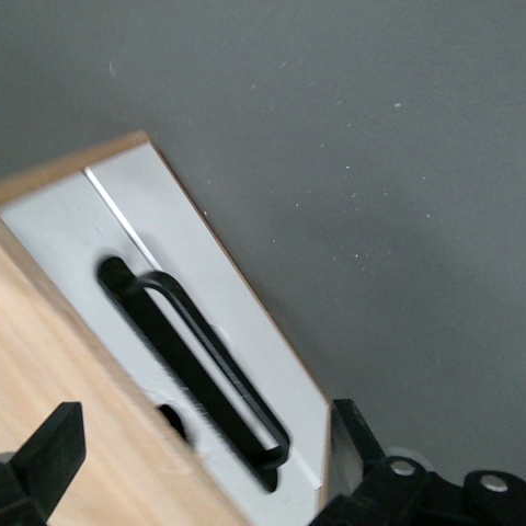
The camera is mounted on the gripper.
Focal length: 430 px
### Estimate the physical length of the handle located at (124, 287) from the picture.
18.1 centimetres.

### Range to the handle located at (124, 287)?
25.7 centimetres.

